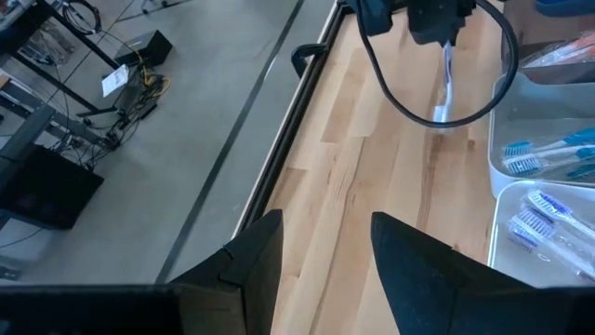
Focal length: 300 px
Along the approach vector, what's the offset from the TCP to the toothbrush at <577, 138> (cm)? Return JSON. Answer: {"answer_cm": 19.6}
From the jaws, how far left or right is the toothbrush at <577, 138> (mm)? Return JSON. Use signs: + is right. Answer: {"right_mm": 267}
